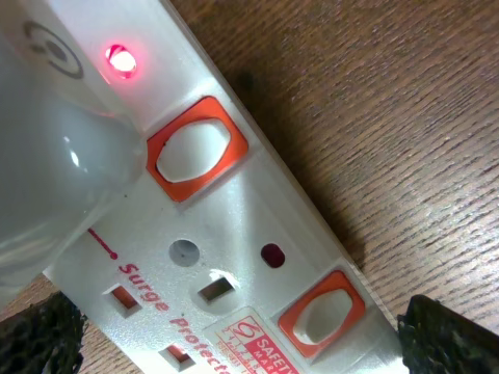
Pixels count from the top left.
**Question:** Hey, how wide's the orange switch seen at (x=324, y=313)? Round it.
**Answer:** In reality, the orange switch seen at (x=324, y=313) is 2 centimetres wide.

